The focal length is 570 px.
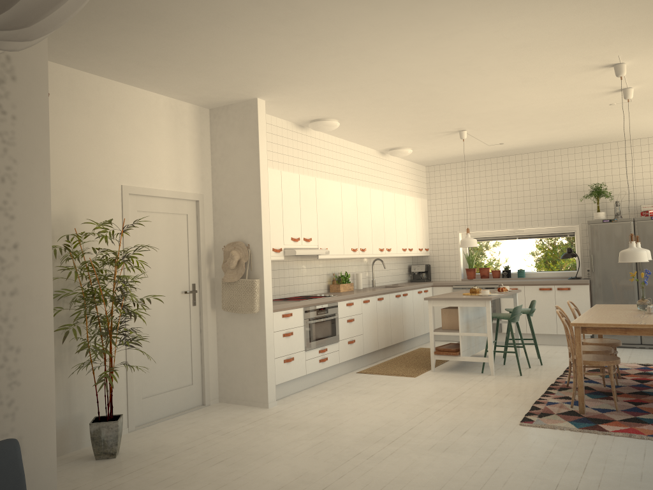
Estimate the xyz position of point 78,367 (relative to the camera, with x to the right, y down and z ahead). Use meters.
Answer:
(-1.87, 0.96, 4.27)

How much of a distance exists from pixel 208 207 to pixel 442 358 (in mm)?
3187

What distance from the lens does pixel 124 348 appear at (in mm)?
4627

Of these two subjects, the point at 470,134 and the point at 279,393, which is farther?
the point at 470,134

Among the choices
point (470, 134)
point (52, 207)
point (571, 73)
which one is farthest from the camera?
point (470, 134)

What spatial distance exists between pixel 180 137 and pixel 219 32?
1.67 meters

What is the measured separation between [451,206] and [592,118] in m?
3.10

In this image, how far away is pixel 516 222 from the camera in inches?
350

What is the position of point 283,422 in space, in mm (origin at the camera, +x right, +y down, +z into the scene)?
(-360, 1521, 4733)

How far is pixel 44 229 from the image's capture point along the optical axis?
2250mm

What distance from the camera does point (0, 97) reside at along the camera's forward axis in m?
2.13

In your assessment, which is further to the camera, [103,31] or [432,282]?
[432,282]

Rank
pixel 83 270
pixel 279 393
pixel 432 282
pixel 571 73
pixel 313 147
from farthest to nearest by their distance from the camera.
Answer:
pixel 432 282, pixel 313 147, pixel 279 393, pixel 571 73, pixel 83 270

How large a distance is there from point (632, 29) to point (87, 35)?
12.4ft

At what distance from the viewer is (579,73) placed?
16.3 ft

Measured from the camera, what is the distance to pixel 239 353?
17.7 feet

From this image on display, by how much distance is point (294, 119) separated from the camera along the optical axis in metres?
6.19

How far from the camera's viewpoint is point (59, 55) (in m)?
4.11

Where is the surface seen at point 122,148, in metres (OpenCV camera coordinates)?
(-1.70, -0.77, 4.73)

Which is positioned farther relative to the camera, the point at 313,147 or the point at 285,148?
the point at 313,147

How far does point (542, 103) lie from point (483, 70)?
57.3 inches

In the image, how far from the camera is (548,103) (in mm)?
5932

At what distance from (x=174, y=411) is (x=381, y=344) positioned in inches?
123
